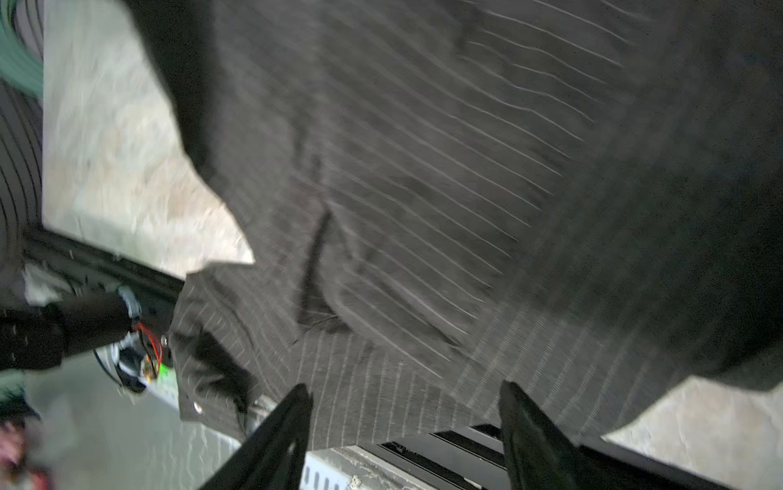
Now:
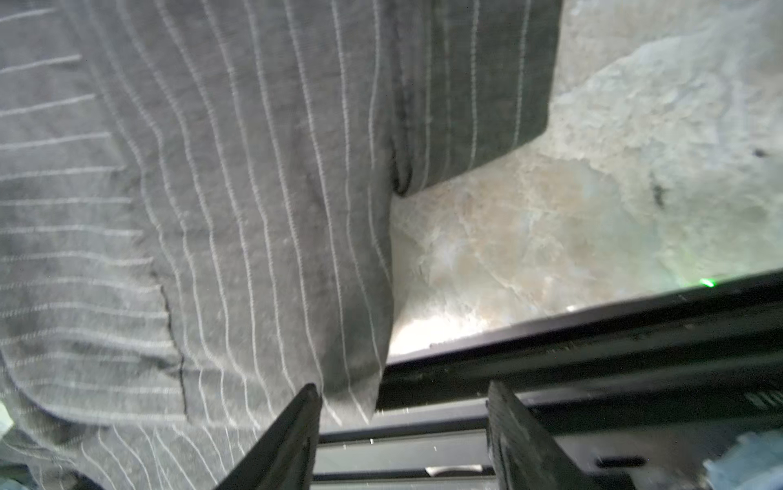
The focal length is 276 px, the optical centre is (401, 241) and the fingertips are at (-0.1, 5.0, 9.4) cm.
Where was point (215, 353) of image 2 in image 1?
[502, 362]
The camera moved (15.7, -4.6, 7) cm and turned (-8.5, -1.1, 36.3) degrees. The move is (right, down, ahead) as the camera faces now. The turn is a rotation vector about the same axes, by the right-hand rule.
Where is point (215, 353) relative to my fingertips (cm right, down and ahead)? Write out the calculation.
In image 1: (502, 362)
Lens distortion: small
Without the rotation = (502, 362) rotated by (8.5, 1.1, -36.3) degrees = (543, 238)
Shift in x = 543 - 215 = 328 px
Pixels from centre = 543 - 401 = 142 px
Depth = (focal length · move right - pixels from centre · move ahead) / shift = (276 · 15.7 - 142 · 7) / 328 = (4333.2 - 994) / 328 = 3339.2 / 328 = 10.2 cm
Right of the camera ≈ -6.9 cm
Down from the camera ≈ 3.9 cm
Offset = (right, down, depth) - fingertips = (-6.9, 3.9, 10.2) - (-0.1, 5.0, 9.4) = (-6.8, -1.1, 0.8) cm
Would the fingertips close on that exact spot? no
